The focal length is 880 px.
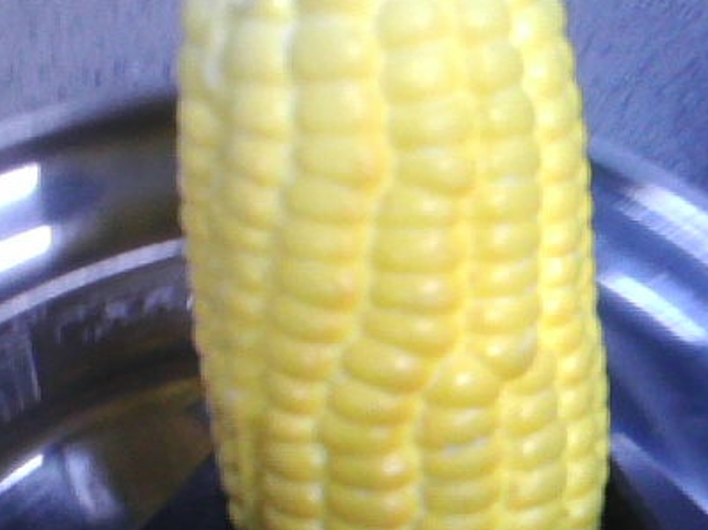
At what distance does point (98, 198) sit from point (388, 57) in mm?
67

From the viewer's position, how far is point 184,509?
0.318 ft

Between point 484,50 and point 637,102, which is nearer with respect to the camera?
point 484,50

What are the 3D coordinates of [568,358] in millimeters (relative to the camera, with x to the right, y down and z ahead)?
(22, 10, 87)

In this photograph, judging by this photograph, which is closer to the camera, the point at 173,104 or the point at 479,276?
the point at 479,276

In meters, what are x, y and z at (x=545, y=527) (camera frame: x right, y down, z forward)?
(0.019, 0.026, 0.087)

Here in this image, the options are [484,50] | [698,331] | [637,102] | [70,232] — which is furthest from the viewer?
[637,102]

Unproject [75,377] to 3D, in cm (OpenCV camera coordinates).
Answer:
(-4.8, 2.0, 15.7)

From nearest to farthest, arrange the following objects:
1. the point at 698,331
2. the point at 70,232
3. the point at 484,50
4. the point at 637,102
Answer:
the point at 484,50 < the point at 70,232 < the point at 698,331 < the point at 637,102

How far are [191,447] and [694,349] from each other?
0.103 m

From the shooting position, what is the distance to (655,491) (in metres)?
0.091

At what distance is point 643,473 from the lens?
0.310ft

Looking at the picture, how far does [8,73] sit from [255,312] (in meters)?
0.214

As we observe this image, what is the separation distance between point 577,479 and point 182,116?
0.185 feet

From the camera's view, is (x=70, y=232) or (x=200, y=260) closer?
(x=200, y=260)

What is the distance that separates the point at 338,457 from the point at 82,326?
0.073 m

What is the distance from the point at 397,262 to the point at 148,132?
0.213 ft

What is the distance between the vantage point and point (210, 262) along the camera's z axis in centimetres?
9.0

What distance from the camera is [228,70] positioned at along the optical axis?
80 millimetres

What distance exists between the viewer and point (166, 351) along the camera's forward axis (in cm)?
16.6

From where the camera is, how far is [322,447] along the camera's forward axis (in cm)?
8.4

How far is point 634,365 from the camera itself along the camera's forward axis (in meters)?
0.165

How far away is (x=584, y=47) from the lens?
1.114 ft
